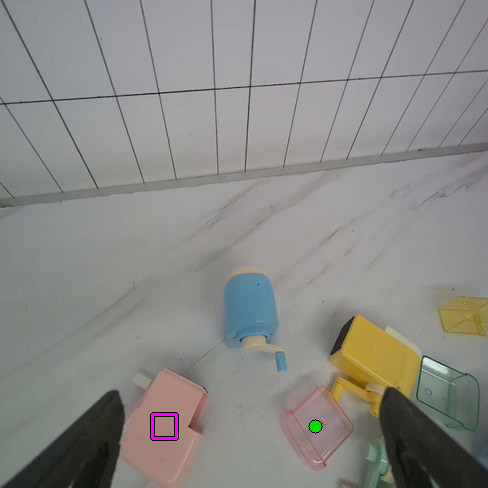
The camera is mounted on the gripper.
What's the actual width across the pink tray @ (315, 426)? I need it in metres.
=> 0.06
